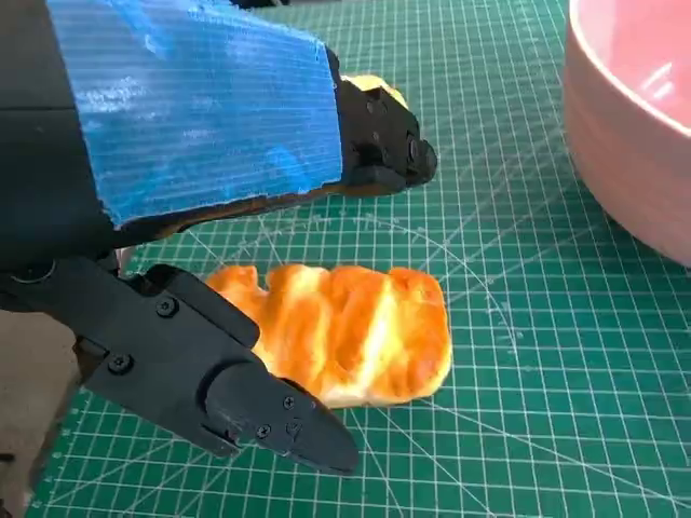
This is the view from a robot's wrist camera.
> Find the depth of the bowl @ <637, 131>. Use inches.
5.5 inches
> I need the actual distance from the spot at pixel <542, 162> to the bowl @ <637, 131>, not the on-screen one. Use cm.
11.5 centimetres
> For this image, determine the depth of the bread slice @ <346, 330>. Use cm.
16.2 centimetres
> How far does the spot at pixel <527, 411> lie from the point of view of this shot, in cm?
17.7 centimetres
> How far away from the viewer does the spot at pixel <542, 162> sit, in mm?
253 millimetres
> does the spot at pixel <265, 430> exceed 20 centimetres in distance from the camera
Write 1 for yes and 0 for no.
0
